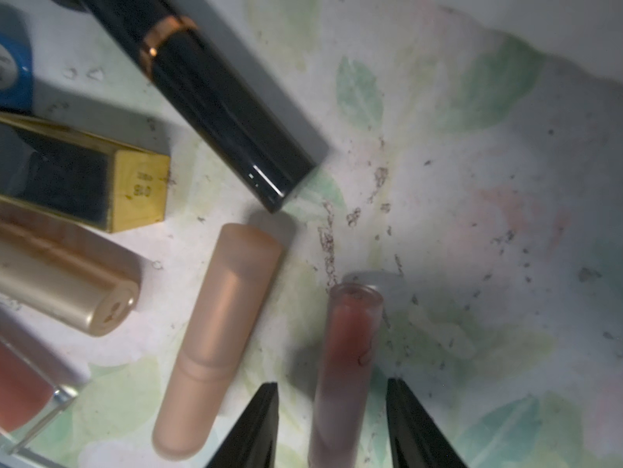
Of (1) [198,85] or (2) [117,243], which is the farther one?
(2) [117,243]

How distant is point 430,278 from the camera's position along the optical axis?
91 mm

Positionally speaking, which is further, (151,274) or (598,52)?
(151,274)

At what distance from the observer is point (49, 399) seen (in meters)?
0.110

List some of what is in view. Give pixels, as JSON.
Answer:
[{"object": "rosy lipstick", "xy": [347, 344]}]

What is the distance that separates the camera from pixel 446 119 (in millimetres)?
81

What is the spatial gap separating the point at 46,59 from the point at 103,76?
0.020m

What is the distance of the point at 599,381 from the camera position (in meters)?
0.090

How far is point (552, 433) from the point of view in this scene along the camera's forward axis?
96 millimetres

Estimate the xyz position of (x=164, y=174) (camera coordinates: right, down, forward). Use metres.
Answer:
(-0.050, -0.019, 0.093)

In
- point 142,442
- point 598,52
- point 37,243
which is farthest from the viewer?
point 142,442

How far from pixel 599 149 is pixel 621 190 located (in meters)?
0.015

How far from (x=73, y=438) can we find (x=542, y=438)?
206mm

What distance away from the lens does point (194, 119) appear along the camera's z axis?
75 millimetres

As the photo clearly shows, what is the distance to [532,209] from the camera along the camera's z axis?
0.083m

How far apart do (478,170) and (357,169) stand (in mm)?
39

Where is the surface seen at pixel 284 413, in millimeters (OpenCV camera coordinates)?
(-11, 70, 109)

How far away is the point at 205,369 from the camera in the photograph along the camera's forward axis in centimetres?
8.8
